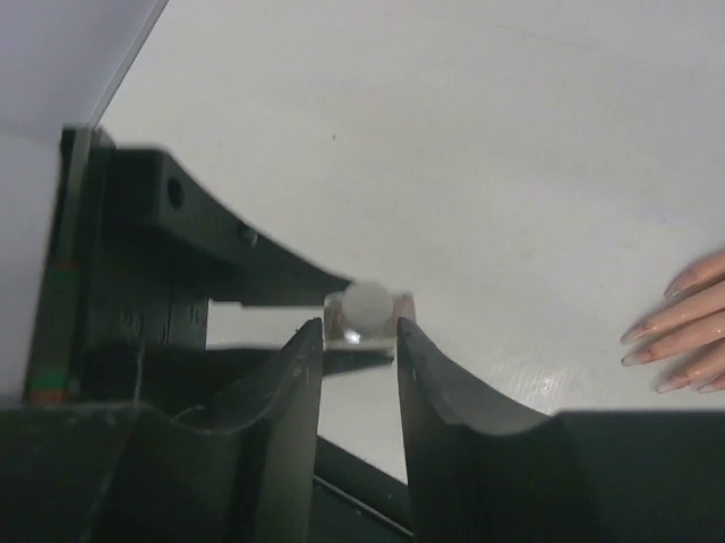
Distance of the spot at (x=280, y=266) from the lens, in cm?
15.2 centimeters
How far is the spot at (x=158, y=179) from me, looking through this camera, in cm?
10.7 centimeters
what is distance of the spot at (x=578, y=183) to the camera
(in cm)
39.9 centimeters
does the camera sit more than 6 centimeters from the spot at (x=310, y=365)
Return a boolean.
true
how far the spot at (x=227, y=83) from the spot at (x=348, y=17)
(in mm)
155 millimeters
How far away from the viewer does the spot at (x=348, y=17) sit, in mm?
487 millimeters
